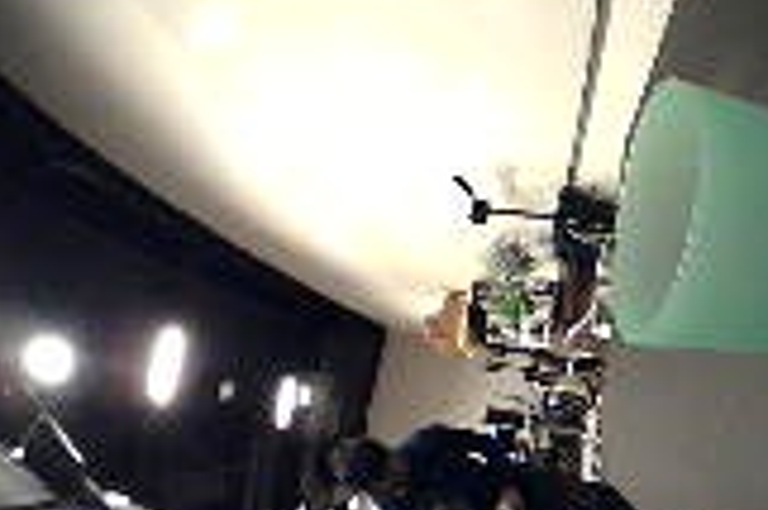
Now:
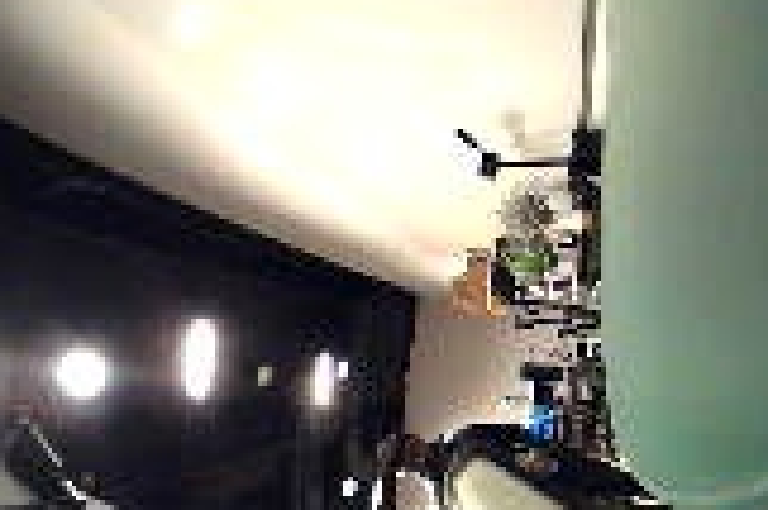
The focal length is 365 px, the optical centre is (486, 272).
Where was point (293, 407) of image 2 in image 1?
[251, 427]
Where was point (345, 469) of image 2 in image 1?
[298, 497]
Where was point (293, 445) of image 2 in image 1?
[247, 466]
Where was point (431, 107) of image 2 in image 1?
[434, 151]
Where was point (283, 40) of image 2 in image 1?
[307, 69]
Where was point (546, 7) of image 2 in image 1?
[553, 77]
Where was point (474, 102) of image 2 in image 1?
[474, 152]
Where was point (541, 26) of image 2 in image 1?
[546, 92]
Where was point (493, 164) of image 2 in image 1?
[484, 211]
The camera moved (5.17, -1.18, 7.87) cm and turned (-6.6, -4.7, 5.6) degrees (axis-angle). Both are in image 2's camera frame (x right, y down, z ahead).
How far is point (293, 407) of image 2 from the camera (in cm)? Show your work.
In image 1: (251, 427)
Lens distortion: too large to triangulate
Estimated depth: about 377.7 cm
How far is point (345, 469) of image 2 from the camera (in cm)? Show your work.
In image 1: (298, 497)
Lens distortion: too large to triangulate
Estimated depth: about 470.3 cm
